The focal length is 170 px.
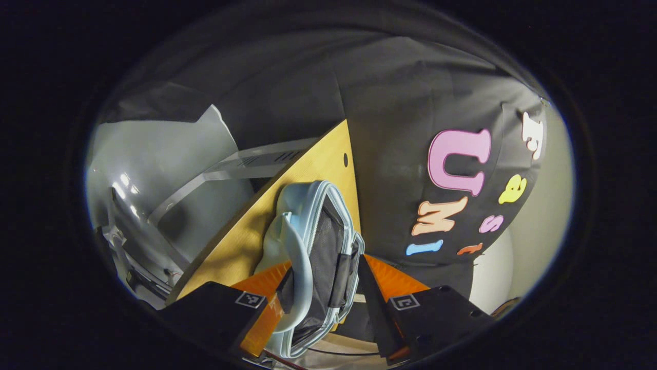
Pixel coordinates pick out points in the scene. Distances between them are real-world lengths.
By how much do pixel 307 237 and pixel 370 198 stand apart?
645mm

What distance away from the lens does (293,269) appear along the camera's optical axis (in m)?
0.12

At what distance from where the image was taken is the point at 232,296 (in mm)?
59

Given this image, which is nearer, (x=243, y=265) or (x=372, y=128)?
(x=243, y=265)

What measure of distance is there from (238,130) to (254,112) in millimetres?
161

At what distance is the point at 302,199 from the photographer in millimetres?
184

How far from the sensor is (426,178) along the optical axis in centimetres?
61.2

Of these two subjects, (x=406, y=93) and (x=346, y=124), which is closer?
(x=406, y=93)

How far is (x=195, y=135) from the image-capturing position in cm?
59.0

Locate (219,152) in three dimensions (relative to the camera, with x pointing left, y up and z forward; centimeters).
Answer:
(60.3, 22.3, 74.5)

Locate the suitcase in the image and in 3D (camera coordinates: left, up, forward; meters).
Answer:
[297,216], at (0.034, -0.035, 0.173)

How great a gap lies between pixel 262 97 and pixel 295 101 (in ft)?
0.53

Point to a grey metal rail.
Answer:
[246,165]

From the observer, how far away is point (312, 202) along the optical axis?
0.18m

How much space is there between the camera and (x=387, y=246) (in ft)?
3.18

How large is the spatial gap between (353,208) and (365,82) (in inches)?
22.97

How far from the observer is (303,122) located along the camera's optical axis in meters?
0.62

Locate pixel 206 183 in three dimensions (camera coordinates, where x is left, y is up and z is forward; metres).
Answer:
(0.637, 0.028, 0.687)
